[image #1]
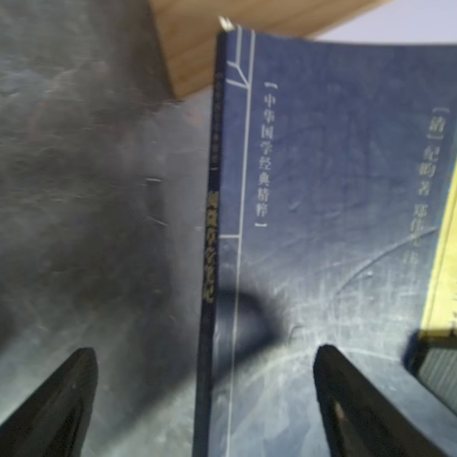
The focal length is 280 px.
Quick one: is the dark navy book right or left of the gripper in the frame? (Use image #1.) Right
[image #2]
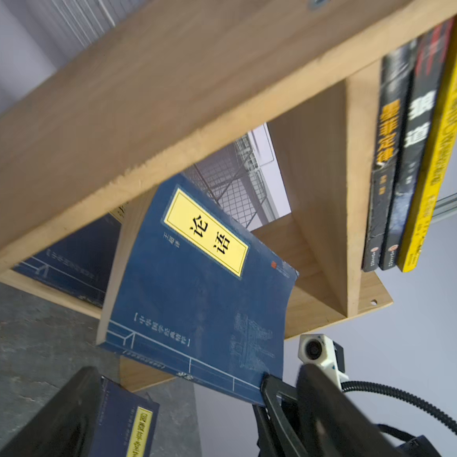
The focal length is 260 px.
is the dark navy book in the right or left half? Left
